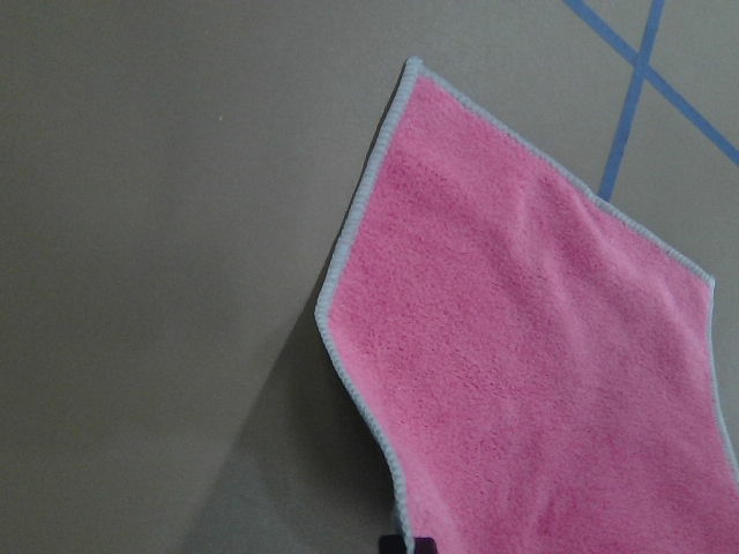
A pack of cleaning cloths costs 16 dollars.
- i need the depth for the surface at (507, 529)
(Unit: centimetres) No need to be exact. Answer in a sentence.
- The camera is separated from the surface at (507, 529) by 25 centimetres.
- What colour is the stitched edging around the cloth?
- Light grey.
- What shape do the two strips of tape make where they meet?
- An X shape.
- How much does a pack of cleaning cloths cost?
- A pack of cleaning cloths costs 16 dollars.
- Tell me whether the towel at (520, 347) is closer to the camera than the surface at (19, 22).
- nope
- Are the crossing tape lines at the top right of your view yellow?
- No, they're blue.
